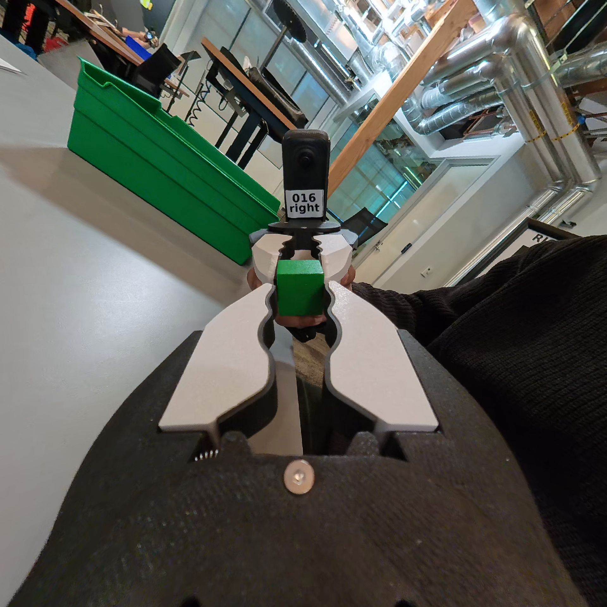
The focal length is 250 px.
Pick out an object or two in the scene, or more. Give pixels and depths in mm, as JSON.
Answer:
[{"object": "black knitted sleeve", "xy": [492, 328], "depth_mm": 301}, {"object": "green bin", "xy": [157, 154], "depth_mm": 332}, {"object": "small green block", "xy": [300, 289], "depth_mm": 136}]

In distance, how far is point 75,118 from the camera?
0.312 meters

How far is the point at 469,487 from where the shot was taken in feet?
0.168

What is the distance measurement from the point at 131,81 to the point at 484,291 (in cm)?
370.0

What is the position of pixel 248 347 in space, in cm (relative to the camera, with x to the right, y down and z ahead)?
(-1.9, 1.5, 8.6)

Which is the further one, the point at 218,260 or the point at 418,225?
the point at 418,225

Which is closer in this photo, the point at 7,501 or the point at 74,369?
the point at 7,501

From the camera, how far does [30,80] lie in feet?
1.359

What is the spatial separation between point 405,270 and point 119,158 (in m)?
3.144

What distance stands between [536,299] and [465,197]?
319.4 centimetres

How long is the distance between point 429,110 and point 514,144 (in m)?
1.455

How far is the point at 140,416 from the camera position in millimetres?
65

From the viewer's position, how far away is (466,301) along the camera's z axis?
0.373 meters

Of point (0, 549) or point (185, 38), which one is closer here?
point (0, 549)

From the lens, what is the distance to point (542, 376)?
234 mm

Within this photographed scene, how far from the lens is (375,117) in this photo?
2506 mm

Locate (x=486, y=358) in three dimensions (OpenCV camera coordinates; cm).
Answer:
(20.3, 6.2, 28.3)

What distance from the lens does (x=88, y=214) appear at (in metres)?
0.262
